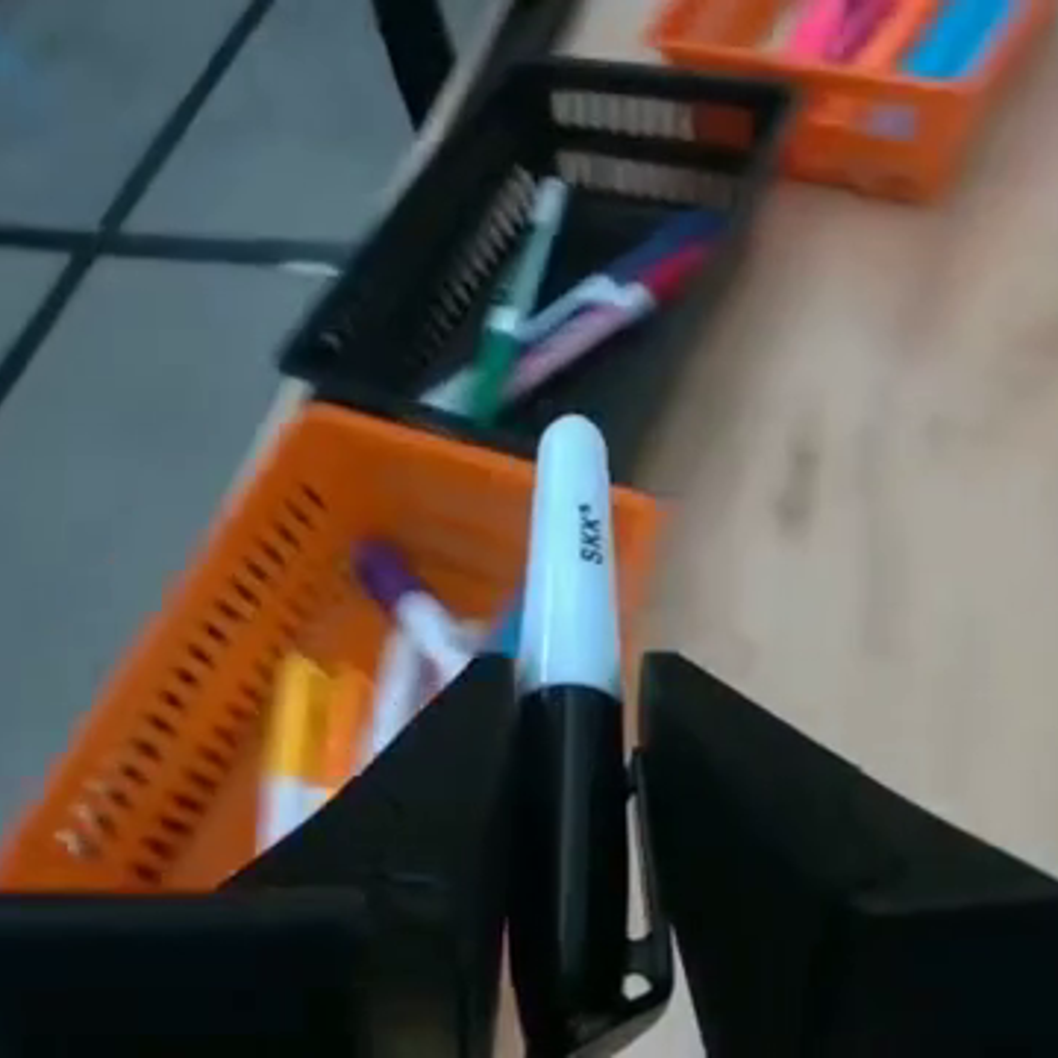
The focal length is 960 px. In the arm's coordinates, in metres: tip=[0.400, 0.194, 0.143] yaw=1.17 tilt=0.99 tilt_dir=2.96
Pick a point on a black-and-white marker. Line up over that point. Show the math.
Black-and-white marker: pixel (568, 574)
Going straight down, the gripper lands at: (585, 703)
Offset right in the image ≈ 0.001 m
Offset up in the image ≈ 0.010 m
Image right, in the arm's axes = (cos(yaw), sin(yaw)) = (cos(1.17), sin(1.17)) = (0.390, 0.921)
Image up, in the arm's axes = (-sin(yaw), cos(yaw)) = (-0.921, 0.390)
Move = offset right * image right + offset up * image up = 0.001 * (0.390, 0.921) + 0.010 * (-0.921, 0.390) = (-0.009, 0.005) m
Goal = tip + move = (0.400, 0.194) + (-0.009, 0.005) = (0.391, 0.199) m
Distance to move = sqrt((-0.009)^2 + 0.005^2) = 0.010 m
Lined up before the move (within 0.02 m)? 0.010 < 0.02, so yes
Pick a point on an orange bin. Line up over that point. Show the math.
Orange bin: pixel (216, 653)
Going straight down, the gripper lands at: (585, 703)
Offset right in the image ≈ -0.127 m
Offset up in the image ≈ 0.077 m
Image right, in the arm's axes = (cos(yaw), sin(yaw)) = (cos(1.17), sin(1.17)) = (0.390, 0.921)
Image up, in the arm's axes = (-sin(yaw), cos(yaw)) = (-0.921, 0.390)
Move = offset right * image right + offset up * image up = -0.127 * (0.390, 0.921) + 0.077 * (-0.921, 0.390) = (-0.120, -0.087) m
Goal = tip + move = (0.400, 0.194) + (-0.120, -0.087) = (0.280, 0.107) m
Distance to move = sqrt((-0.120)^2 + (-0.087)^2) = 0.148 m
Lined up before the move (within 0.02 m)? 0.148 >= 0.02, so no
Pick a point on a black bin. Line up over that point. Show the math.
Black bin: pixel (536, 239)
Going straight down, the gripper lands at: (585, 703)
Offset right in the image ≈ -0.036 m
Offset up in the image ≈ 0.239 m
Image right, in the arm's axes = (cos(yaw), sin(yaw)) = (cos(1.17), sin(1.17)) = (0.390, 0.921)
Image up, in the arm's axes = (-sin(yaw), cos(yaw)) = (-0.921, 0.390)
Move = offset right * image right + offset up * image up = -0.036 * (0.390, 0.921) + 0.239 * (-0.921, 0.390) = (-0.234, 0.060) m
Goal = tip + move = (0.400, 0.194) + (-0.234, 0.060) = (0.166, 0.254) m
Distance to move = sqrt((-0.234)^2 + 0.060^2) = 0.242 m
Lined up before the move (within 0.02 m)? 0.242 >= 0.02, so no
